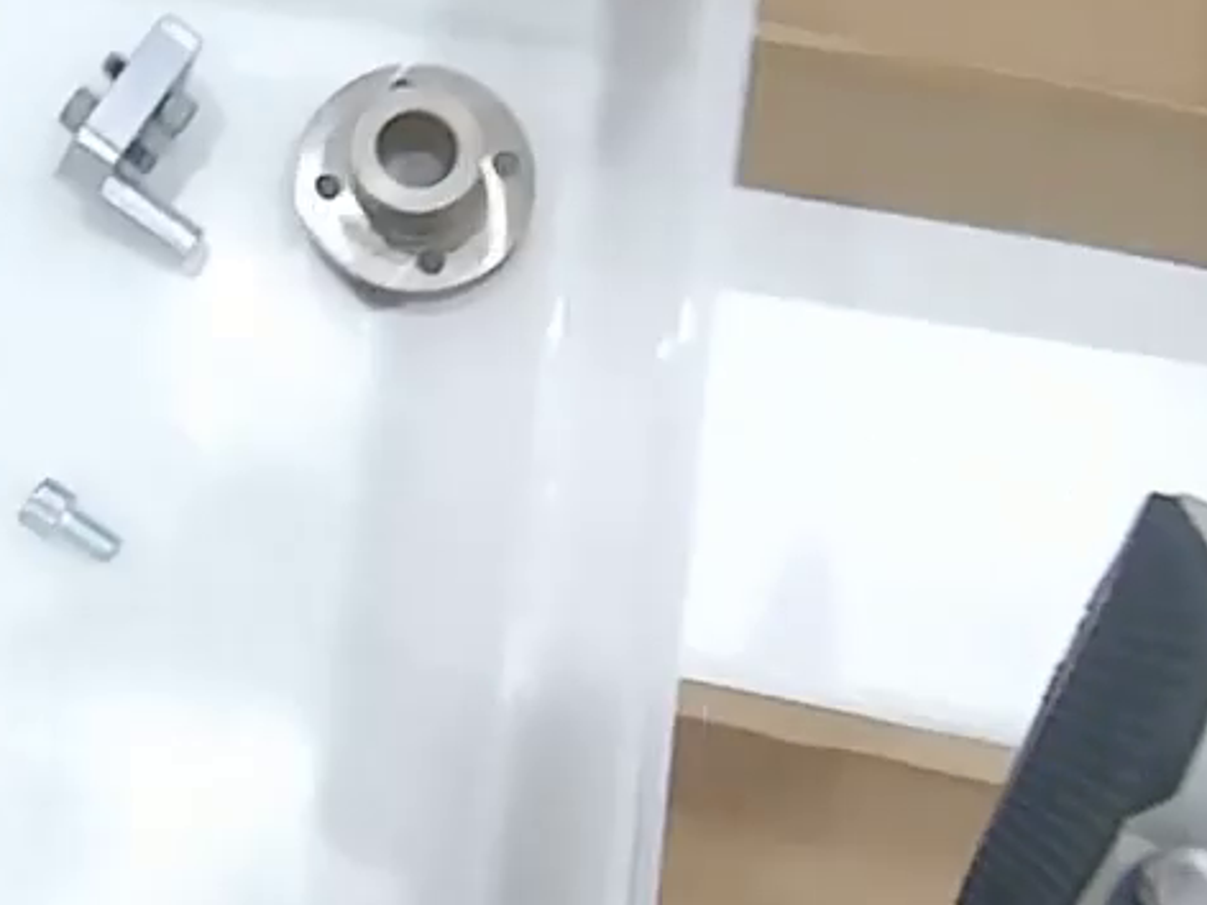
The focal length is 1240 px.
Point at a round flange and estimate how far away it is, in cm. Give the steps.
Pixel: (412, 187)
Endpoints: (292, 199), (533, 169)
Size in the image = √((533 − 292)² + (199 − 169)²) = 243 px
Real size ≈ 5.7 cm
Distance = focal length × real size / size in the image = 1240 × 5.7 / 243 = 29.1 cm
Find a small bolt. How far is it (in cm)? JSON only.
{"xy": [70, 520], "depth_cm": 27.0}
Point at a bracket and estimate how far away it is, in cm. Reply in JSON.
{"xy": [136, 131], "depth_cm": 28.5}
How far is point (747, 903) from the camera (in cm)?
27.6
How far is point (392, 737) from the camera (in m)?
0.272
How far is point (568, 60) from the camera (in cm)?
30.3
